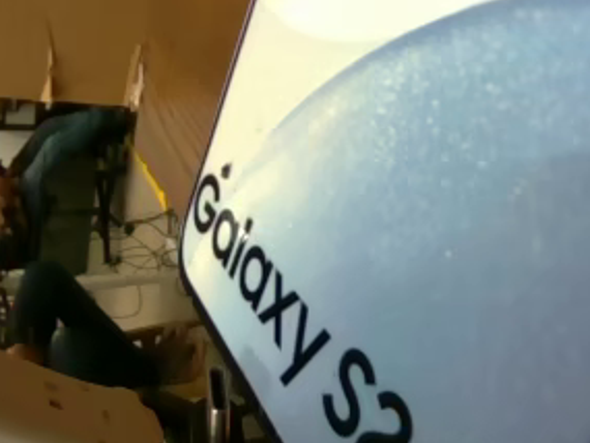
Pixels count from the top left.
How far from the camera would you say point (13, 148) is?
The depth is 350 cm.
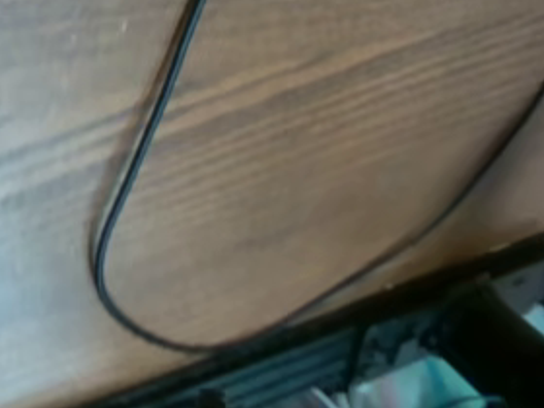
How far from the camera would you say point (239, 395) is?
The depth is 44 cm.
